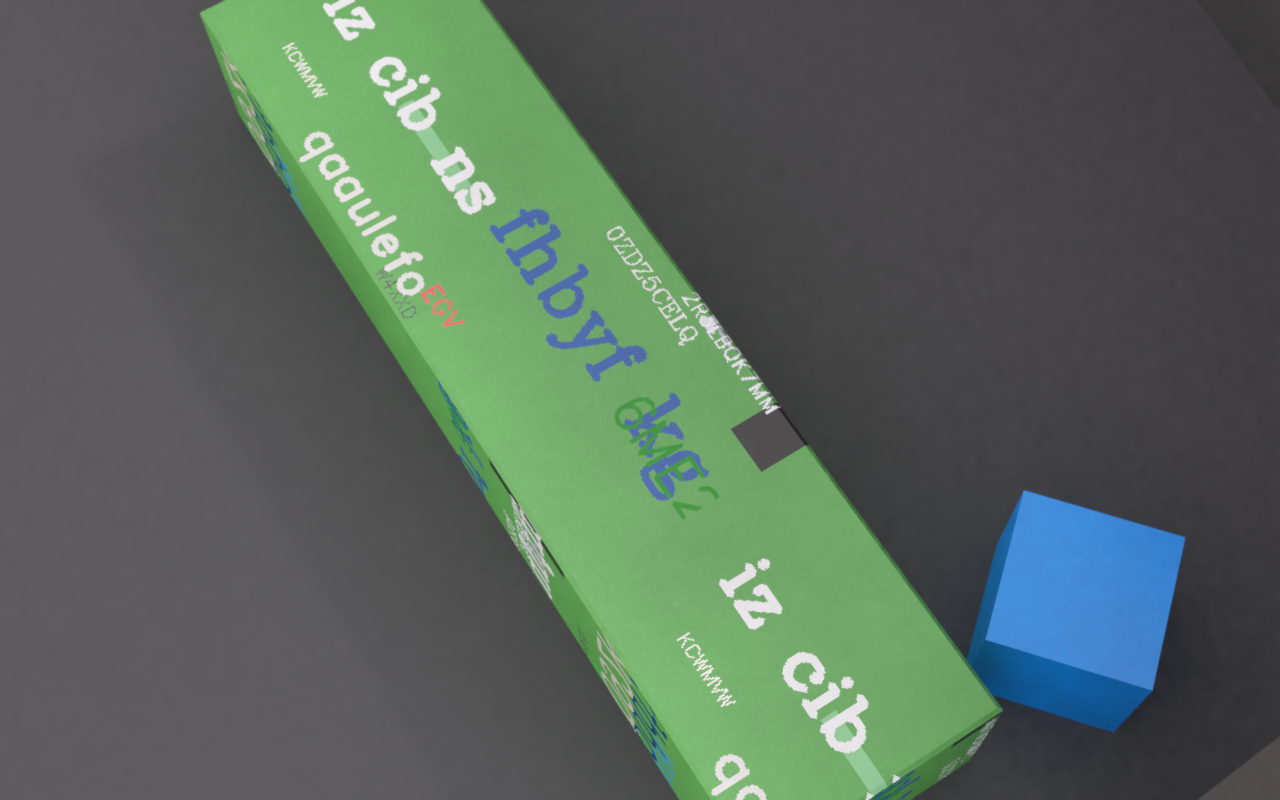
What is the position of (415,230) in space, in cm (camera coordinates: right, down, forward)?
(-4.2, -3.1, 33.3)

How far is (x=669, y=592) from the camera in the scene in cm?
30.3

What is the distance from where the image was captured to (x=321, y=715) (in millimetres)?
333

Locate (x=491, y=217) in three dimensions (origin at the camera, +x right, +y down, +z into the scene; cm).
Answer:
(-2.8, -3.4, 33.4)

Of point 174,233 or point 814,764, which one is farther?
point 174,233

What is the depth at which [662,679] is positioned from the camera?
29.7cm

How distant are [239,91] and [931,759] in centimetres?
19.1

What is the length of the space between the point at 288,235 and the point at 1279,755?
0.240 m

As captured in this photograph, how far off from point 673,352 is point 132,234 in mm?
128

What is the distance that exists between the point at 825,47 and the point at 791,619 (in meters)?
0.148

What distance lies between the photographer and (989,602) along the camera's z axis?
32.3 centimetres

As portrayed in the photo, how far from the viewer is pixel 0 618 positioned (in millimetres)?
342

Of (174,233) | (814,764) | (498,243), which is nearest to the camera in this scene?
(814,764)

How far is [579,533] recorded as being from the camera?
1.010 feet

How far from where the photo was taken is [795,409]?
0.358 meters

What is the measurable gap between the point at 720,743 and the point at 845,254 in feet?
0.397

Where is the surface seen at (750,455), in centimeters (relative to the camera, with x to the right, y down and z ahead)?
(1.9, 1.0, 31.3)

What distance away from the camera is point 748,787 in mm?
289

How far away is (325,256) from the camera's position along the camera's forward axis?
374 millimetres

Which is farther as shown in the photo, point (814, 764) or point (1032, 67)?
point (1032, 67)

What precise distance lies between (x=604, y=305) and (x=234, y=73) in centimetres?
9.3

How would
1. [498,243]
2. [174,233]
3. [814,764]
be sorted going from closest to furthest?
[814,764] < [498,243] < [174,233]

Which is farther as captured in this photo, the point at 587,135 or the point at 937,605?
the point at 587,135
